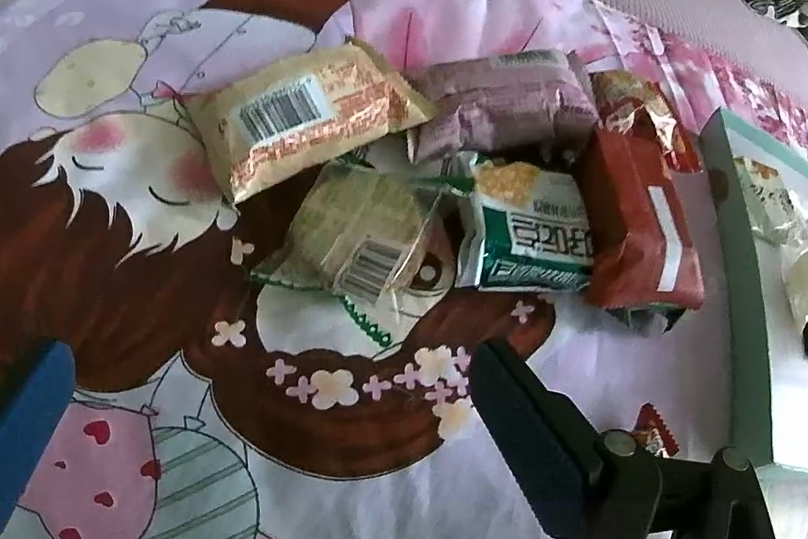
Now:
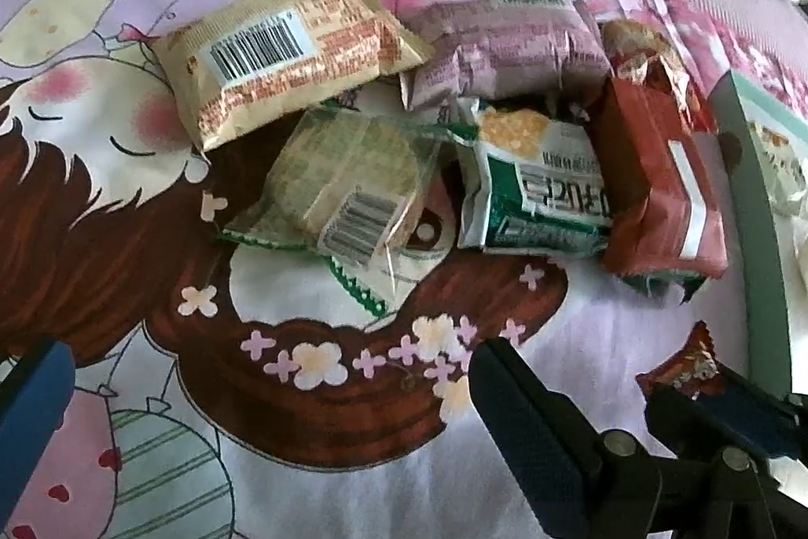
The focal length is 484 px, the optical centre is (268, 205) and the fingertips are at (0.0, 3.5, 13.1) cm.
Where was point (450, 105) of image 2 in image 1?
[451, 158]
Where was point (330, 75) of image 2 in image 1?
[345, 135]
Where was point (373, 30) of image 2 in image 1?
[383, 92]
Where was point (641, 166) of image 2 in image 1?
[620, 211]
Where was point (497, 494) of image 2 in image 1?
[489, 503]
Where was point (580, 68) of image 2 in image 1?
[571, 120]
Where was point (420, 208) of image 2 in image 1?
[422, 252]
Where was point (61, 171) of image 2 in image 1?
[105, 217]
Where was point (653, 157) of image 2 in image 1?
[632, 203]
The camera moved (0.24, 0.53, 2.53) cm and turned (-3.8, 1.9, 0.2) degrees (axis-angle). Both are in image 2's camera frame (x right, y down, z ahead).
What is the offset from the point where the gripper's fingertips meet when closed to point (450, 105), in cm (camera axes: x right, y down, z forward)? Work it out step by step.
In image 1: (451, 158)
Lens distortion: too large to triangulate
Estimated depth ≈ 18.2 cm
Right of the camera ≈ 7.3 cm
Down from the camera ≈ -4.0 cm
From the fingertips = (right, down, depth) - fingertips = (7.3, -4.0, 18.2) - (0.0, 3.5, 13.1) = (7.3, -7.5, 5.1) cm
Would the fingertips close on that exact spot? no
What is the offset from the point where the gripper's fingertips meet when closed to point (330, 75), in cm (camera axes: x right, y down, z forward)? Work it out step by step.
In image 1: (345, 135)
Lens distortion: too large to triangulate
Estimated depth ≈ 17.8 cm
Right of the camera ≈ 2.4 cm
Down from the camera ≈ -4.9 cm
From the fingertips = (right, down, depth) - fingertips = (2.4, -4.9, 17.8) - (0.0, 3.5, 13.1) = (2.4, -8.4, 4.7) cm
Would the fingertips close on that exact spot? no
